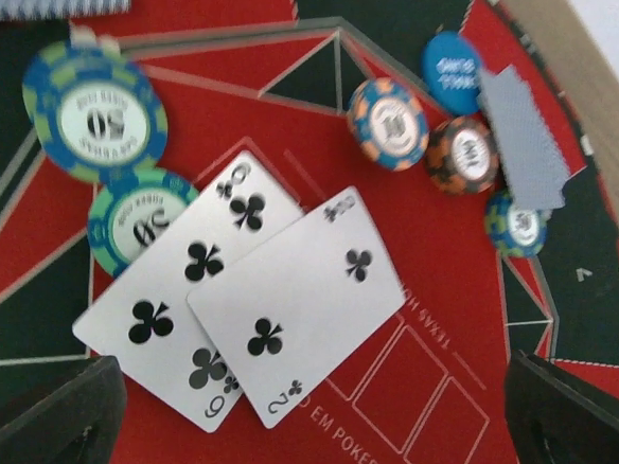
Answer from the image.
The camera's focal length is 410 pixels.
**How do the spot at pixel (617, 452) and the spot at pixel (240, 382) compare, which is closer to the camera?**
The spot at pixel (617, 452).

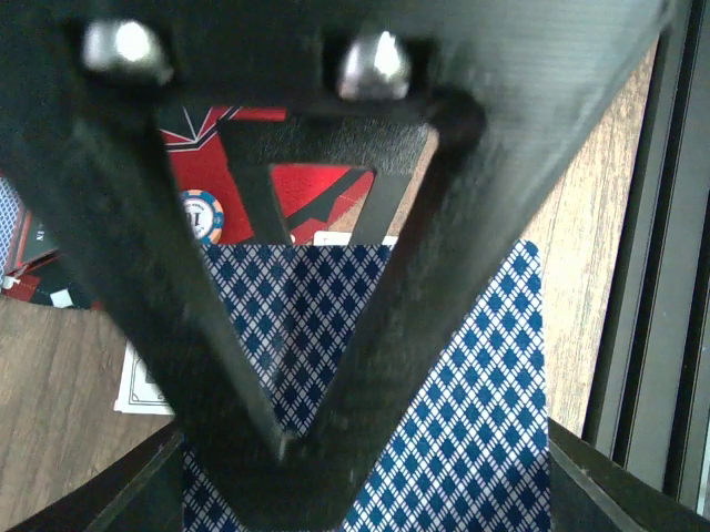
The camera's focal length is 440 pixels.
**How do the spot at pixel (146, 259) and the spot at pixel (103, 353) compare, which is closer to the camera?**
The spot at pixel (146, 259).

